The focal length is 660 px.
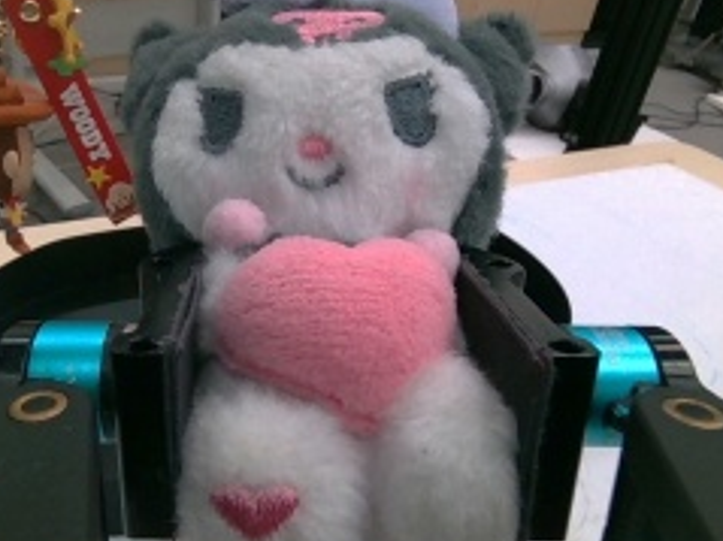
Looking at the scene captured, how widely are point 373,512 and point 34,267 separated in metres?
0.272

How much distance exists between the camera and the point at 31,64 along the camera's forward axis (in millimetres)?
233

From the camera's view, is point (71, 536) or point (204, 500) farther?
point (204, 500)

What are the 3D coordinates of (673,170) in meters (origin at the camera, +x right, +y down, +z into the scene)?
(0.249, -0.082, 0.576)

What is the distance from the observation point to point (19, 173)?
236mm

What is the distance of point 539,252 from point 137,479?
385 millimetres

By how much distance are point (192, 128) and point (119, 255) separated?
266 millimetres

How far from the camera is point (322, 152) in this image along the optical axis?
0.261ft

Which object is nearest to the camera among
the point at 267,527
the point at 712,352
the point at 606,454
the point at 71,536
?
the point at 71,536

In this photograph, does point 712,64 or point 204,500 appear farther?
point 712,64

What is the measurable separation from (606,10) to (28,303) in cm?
375.6

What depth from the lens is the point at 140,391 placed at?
7.0cm

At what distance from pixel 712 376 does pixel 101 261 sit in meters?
0.311

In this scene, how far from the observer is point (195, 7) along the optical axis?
178.7 centimetres

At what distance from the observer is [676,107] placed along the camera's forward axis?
9.730ft

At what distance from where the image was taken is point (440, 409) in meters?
0.078

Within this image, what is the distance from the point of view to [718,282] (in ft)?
1.419

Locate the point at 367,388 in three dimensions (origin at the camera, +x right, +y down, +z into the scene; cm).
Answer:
(0.0, 1.4, 7.7)

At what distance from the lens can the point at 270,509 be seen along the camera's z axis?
7.0 cm

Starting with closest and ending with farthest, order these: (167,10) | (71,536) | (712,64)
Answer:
(71,536), (167,10), (712,64)

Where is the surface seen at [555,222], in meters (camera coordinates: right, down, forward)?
(0.128, -0.033, 0.468)

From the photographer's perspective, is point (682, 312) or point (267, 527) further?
point (682, 312)

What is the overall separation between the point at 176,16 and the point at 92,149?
1.701m
